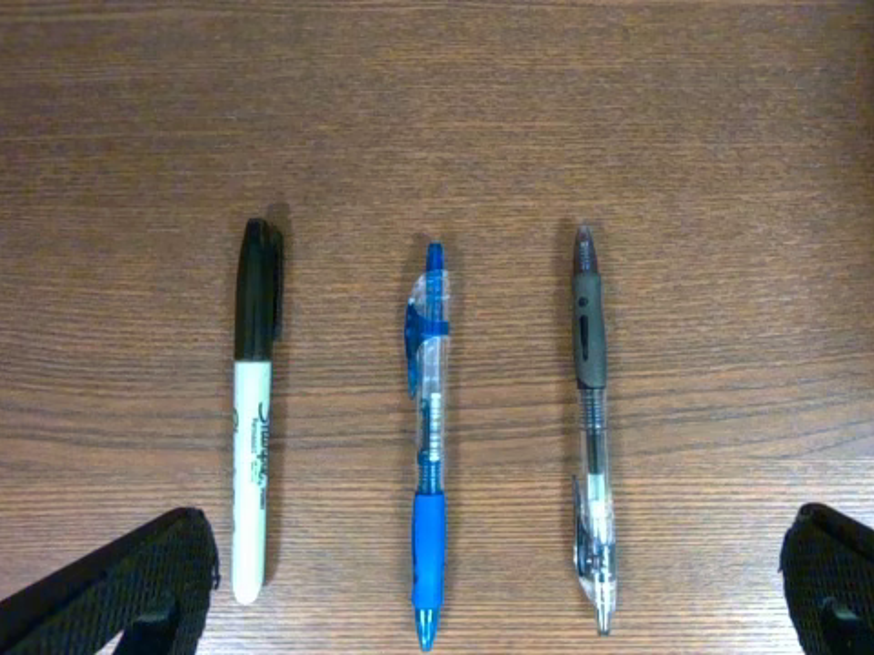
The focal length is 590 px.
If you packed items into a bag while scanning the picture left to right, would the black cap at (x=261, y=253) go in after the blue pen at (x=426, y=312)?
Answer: No.
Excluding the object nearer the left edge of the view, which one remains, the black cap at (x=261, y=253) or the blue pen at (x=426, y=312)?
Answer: The blue pen.
